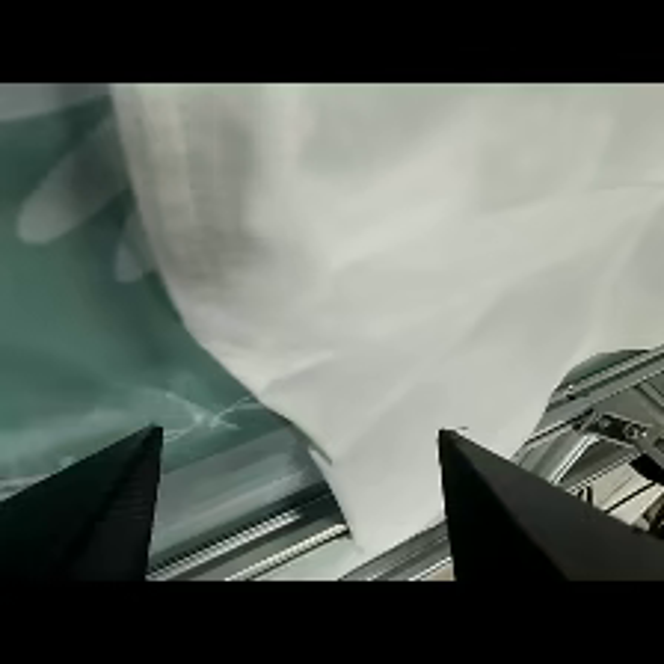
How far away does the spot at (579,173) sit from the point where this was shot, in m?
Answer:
Roughly 0.215 m
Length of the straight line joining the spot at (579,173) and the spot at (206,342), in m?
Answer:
Roughly 0.126 m
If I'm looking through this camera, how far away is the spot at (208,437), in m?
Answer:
Roughly 0.206 m
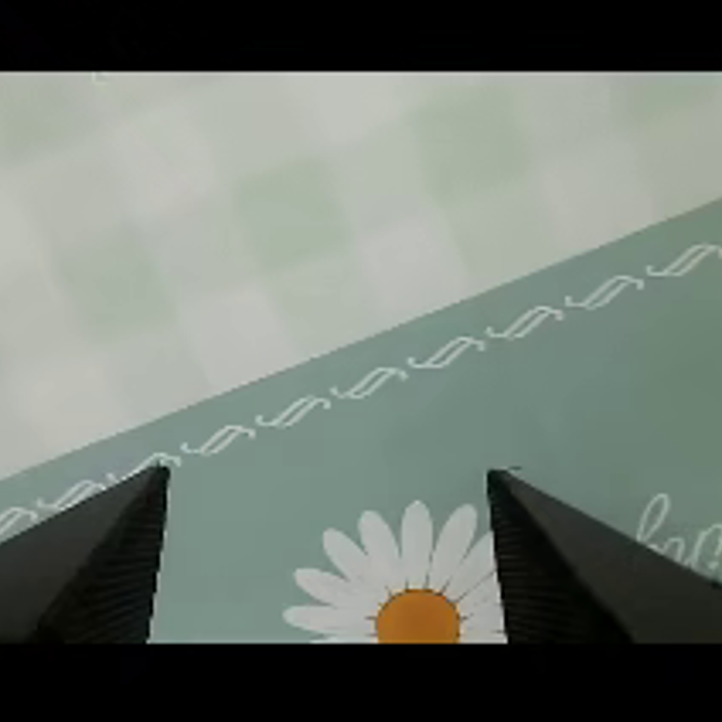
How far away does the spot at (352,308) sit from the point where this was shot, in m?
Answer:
Roughly 0.334 m
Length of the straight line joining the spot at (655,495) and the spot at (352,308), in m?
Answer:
Roughly 0.154 m
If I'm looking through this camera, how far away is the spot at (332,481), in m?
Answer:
Roughly 0.348 m
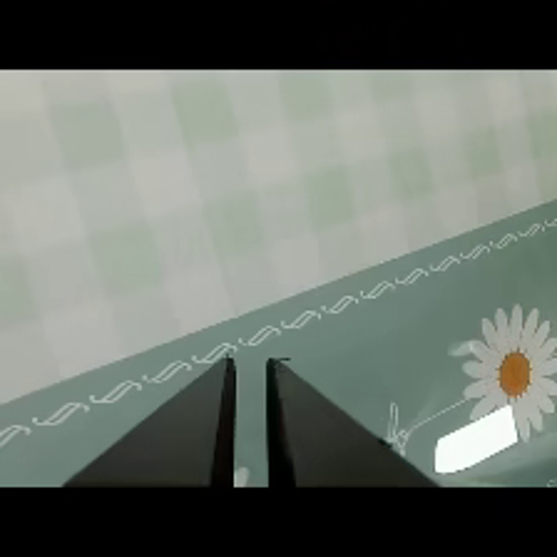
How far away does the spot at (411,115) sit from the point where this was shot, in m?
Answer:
Roughly 0.459 m
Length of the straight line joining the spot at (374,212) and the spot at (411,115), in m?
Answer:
Roughly 0.084 m
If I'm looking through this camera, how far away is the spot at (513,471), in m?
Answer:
Roughly 0.519 m
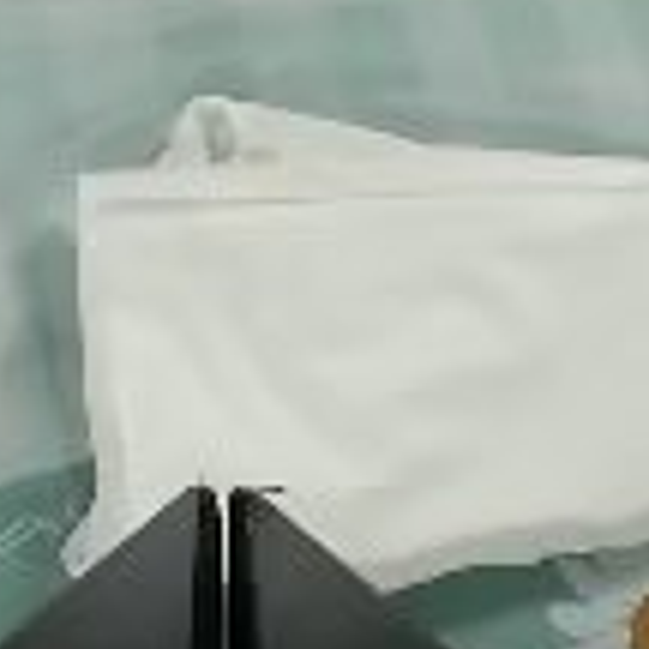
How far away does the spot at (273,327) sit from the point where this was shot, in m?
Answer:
Roughly 0.544 m
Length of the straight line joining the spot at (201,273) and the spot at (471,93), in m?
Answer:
Roughly 0.153 m
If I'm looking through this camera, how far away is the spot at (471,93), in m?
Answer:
Roughly 0.609 m
